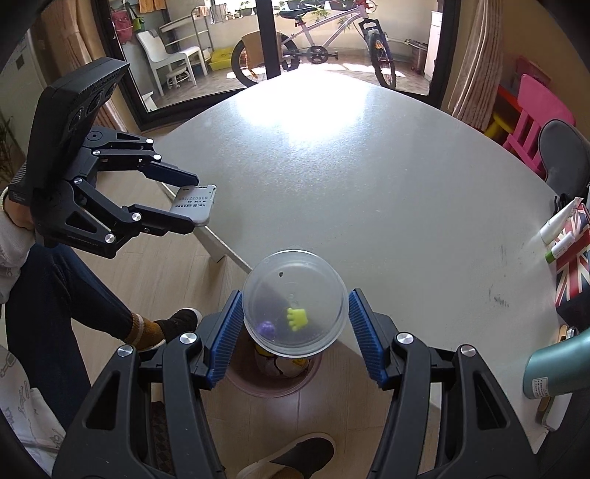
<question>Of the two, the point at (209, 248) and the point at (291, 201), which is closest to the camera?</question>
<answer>point at (291, 201)</answer>
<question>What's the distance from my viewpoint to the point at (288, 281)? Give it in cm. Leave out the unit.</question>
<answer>11.0</answer>
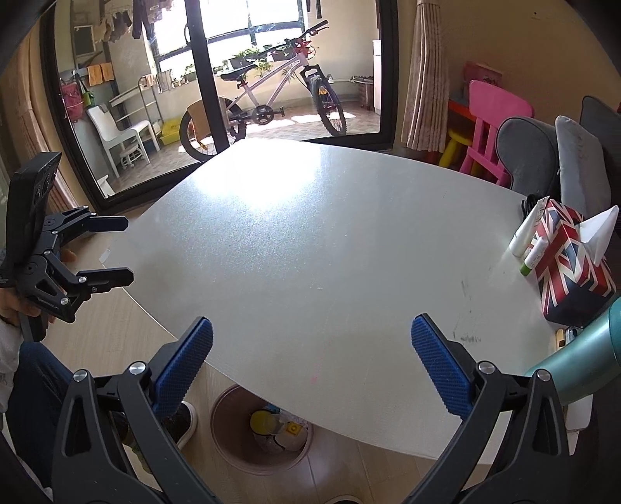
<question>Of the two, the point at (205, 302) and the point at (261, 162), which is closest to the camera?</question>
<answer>point at (205, 302)</answer>
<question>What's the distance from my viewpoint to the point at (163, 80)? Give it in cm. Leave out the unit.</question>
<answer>190.5</answer>
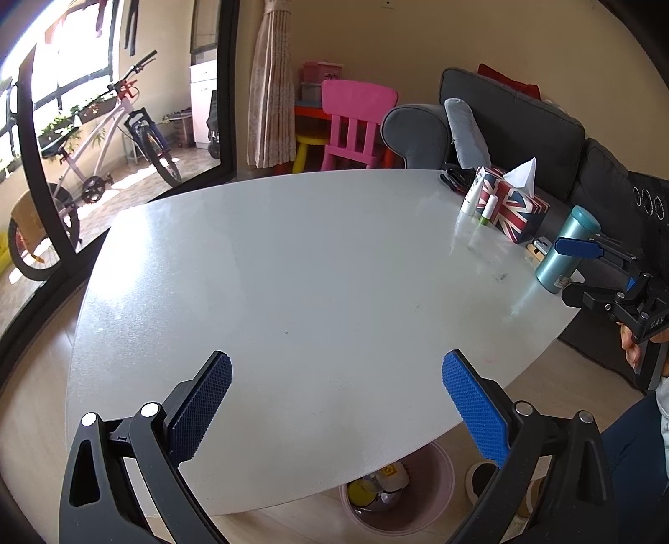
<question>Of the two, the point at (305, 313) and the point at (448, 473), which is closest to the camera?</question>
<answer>point at (305, 313)</answer>
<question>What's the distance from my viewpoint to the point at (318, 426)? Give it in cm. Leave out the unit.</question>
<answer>19.5</answer>
